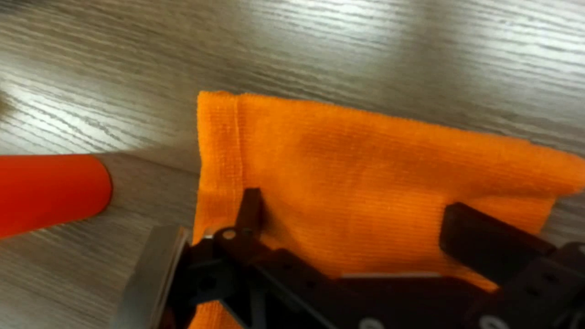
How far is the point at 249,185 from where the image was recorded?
16.2 cm

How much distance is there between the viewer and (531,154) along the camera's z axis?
0.131m

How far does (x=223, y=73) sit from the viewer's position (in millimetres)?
175

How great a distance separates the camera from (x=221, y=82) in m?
0.176

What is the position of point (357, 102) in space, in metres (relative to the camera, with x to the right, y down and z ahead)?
(0.030, -0.031, 0.161)

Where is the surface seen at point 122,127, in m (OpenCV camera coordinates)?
(-0.098, -0.022, 0.192)

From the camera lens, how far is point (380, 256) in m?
0.153

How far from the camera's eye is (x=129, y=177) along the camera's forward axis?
0.640ft

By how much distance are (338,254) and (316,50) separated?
3.87 inches

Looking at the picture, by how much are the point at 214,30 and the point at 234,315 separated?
13.8 cm

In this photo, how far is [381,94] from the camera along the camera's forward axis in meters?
0.159

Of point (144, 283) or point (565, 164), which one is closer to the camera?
point (144, 283)

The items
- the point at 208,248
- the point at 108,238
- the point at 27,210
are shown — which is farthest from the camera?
the point at 108,238

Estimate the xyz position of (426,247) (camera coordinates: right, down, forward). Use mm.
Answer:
(59, 37, 151)

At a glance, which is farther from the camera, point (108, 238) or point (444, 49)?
point (108, 238)

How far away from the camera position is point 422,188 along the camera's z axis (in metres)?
0.148

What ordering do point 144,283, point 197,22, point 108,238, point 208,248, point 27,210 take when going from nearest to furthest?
point 144,283 → point 208,248 → point 27,210 → point 197,22 → point 108,238

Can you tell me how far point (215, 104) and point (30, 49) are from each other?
0.139 metres

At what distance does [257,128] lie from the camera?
6.10 inches

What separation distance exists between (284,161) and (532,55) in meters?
0.116

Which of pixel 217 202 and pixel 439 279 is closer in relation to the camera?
pixel 439 279

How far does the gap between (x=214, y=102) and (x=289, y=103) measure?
0.035 meters
